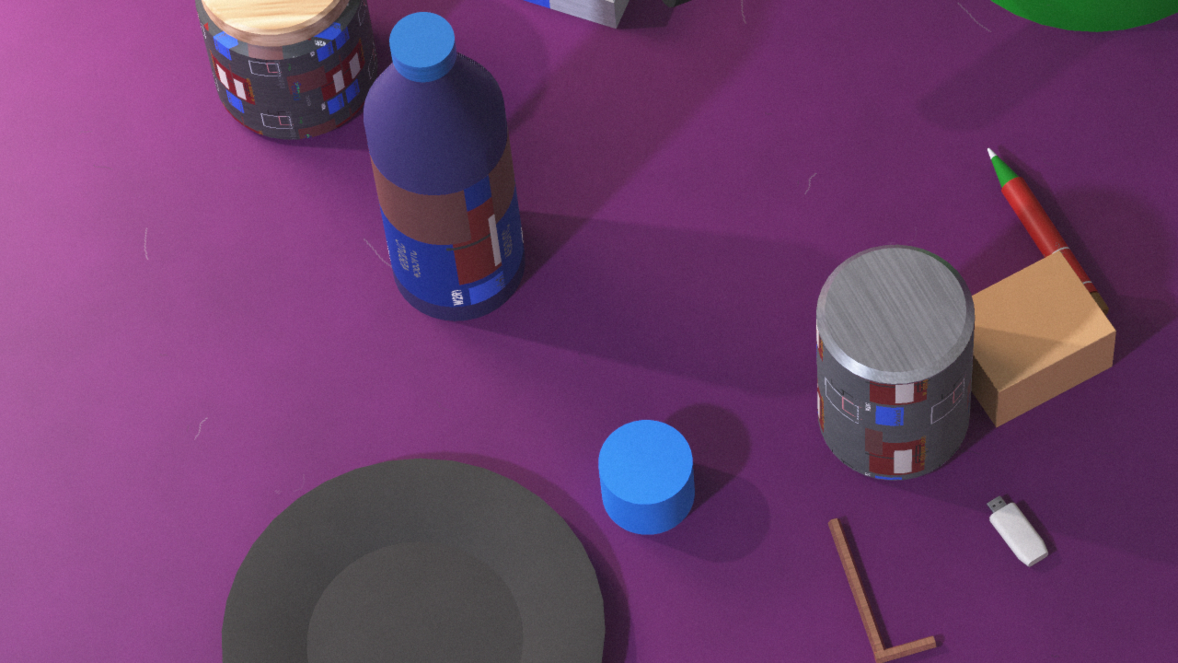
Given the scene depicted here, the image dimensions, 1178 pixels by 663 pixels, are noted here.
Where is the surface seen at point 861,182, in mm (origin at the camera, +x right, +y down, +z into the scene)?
(137, -75, 2187)

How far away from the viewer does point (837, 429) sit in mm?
2082

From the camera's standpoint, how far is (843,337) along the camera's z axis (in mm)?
2022

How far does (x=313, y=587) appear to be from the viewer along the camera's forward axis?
6.859 ft

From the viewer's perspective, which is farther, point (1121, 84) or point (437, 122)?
point (1121, 84)

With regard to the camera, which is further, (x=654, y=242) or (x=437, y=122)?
(x=654, y=242)

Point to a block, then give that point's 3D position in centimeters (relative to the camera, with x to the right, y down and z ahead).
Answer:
(1036,338), at (21.6, 0.3, 209.7)

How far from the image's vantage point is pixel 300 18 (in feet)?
6.983

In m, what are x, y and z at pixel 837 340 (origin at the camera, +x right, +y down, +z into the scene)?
(0.115, 0.004, 2.021)

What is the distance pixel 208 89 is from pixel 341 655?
1.082 ft

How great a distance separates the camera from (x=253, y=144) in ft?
7.273

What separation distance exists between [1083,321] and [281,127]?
0.419 metres

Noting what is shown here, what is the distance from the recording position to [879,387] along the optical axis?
2018 mm

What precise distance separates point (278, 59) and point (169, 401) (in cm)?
17.7

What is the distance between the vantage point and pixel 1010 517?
6.848 ft

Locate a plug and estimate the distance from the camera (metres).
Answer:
(1017,531), 2.084 metres

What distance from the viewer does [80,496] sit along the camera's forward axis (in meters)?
2.127

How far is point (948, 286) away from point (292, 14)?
35.5 centimetres
